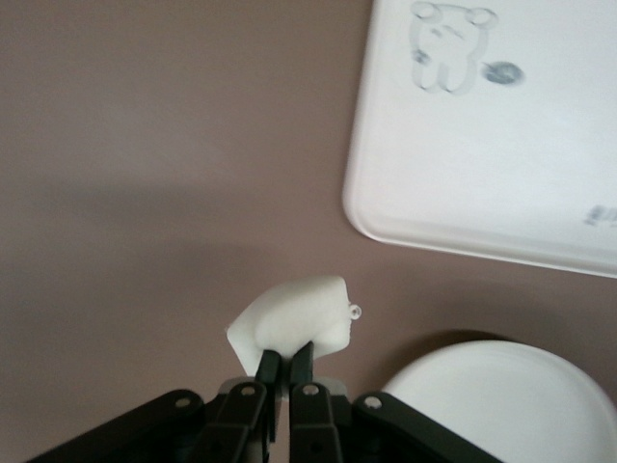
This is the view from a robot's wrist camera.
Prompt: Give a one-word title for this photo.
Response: Grasping

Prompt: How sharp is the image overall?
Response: Somewhat soft and grainy

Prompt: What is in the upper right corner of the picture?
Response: It is a white tray or board with rounded corners and a faint cartoon animal drawing on it.

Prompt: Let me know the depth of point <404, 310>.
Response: 12.1 inches

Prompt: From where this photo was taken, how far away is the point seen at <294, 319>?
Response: 6.0 inches

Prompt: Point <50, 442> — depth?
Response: 14.0 inches

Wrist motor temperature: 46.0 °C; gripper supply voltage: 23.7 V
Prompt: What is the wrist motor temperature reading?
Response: 46.0 °C

